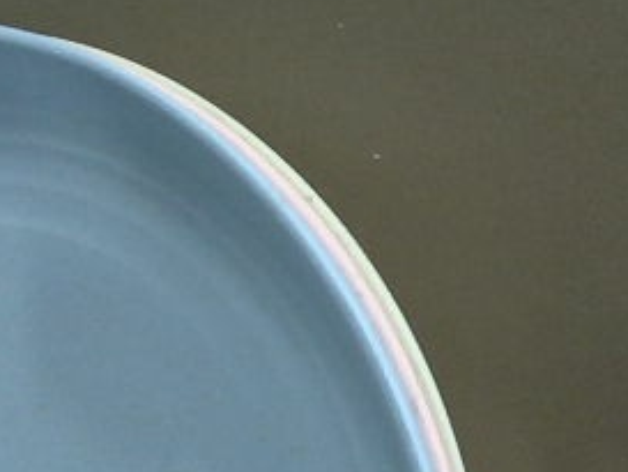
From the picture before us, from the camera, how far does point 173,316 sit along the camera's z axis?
0.230 meters

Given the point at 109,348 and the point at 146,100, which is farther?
the point at 109,348

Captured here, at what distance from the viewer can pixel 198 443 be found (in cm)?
22.9

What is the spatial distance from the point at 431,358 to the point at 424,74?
0.059 meters

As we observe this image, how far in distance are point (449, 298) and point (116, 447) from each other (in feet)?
0.256

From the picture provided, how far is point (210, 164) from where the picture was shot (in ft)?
0.700

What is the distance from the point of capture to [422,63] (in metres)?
0.222

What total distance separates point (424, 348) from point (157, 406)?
58mm

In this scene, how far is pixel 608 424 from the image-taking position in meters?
0.213

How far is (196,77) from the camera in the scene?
240 millimetres

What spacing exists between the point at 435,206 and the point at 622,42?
0.167 ft

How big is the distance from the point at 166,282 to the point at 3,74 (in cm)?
5.6

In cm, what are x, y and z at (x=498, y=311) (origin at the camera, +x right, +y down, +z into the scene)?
(3.8, 1.6, 21.9)

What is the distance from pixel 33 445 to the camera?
0.797 feet

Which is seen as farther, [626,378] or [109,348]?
[109,348]

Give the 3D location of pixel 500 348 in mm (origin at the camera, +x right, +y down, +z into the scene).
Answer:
(38, 23, 219)

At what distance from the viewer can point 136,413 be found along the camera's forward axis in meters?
0.234

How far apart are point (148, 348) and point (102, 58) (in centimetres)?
6.2

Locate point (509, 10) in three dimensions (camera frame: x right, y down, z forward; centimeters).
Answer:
(4.0, -4.7, 21.5)

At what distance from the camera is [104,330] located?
0.774 ft
